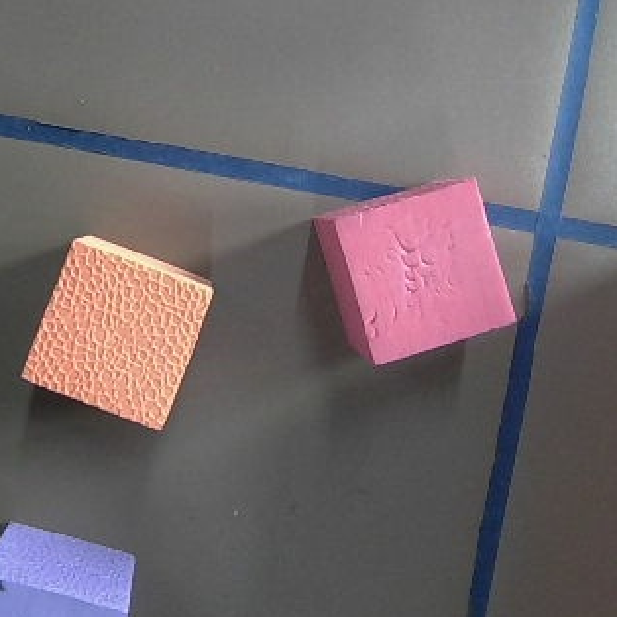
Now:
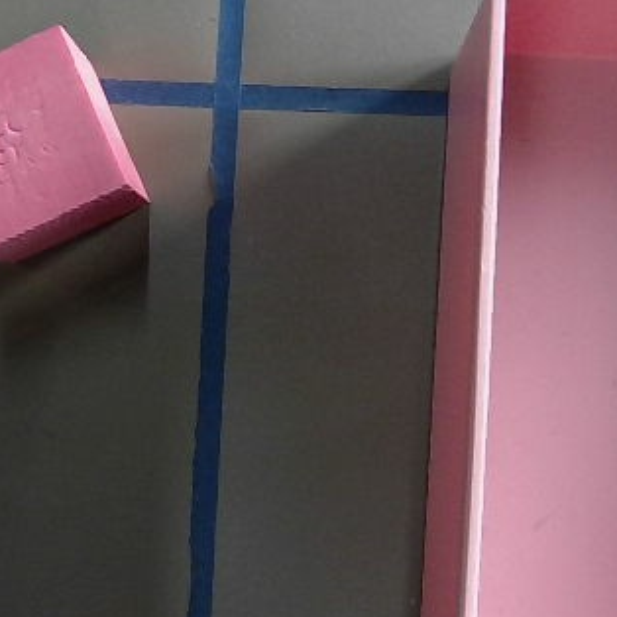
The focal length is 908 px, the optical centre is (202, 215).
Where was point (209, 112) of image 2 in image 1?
[531, 237]
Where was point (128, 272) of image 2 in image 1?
[446, 364]
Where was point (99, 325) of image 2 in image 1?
[416, 406]
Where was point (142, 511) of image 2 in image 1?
[433, 563]
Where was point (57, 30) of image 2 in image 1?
[473, 183]
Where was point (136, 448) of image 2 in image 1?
[435, 512]
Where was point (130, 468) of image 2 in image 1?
[428, 527]
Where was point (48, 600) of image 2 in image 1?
out of view
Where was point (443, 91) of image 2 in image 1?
out of view
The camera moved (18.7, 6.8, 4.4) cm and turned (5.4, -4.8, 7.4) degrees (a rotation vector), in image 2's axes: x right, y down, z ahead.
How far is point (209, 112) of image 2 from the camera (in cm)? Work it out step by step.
In image 1: (531, 237)
Lens distortion: small
With the camera's turn undone = (531, 237) rotated by (-5.4, 4.8, -7.4) degrees = (627, 276)
Parallax in x = 627 - 209 = 418 px
Pixels from centre = 627 - 202 = 425 px
Depth = (focal length * move right - pixels from centre * move ahead) / parallax = (908 * 18.7 - 425 * 4.4) / 418 = (16979.6 - 1870) / 418 = 15109.6 / 418 = 36.1 cm
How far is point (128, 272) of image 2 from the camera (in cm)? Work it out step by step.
In image 1: (446, 364)
Lens distortion: small
With the camera's turn undone = (446, 364) rotated by (-5.4, 4.8, -7.4) degrees = (559, 419)
Parallax in x = 559 - 128 = 431 px
Pixels from centre = 559 - 202 = 357 px
Depth = (focal length * move right - pixels from centre * move ahead) / parallax = (908 * 18.7 - 357 * 4.4) / 431 = (16979.6 - 1570.8) / 431 = 15408.8 / 431 = 35.8 cm
